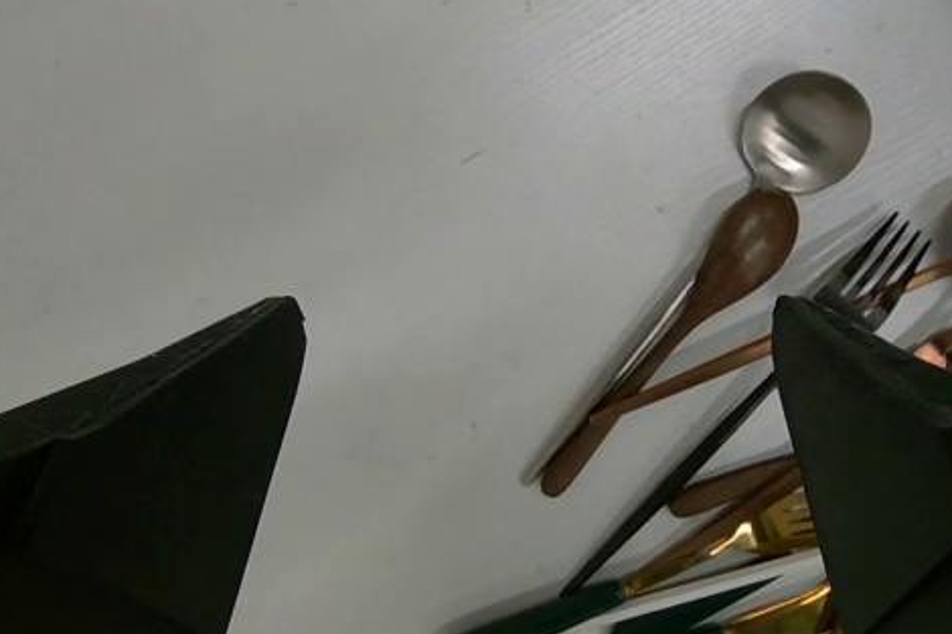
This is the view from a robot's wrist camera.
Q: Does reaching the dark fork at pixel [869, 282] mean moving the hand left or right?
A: right
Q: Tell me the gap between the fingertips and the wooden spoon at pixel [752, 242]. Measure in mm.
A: 191
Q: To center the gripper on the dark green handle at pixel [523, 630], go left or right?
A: left
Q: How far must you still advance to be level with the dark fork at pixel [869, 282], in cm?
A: 10.8
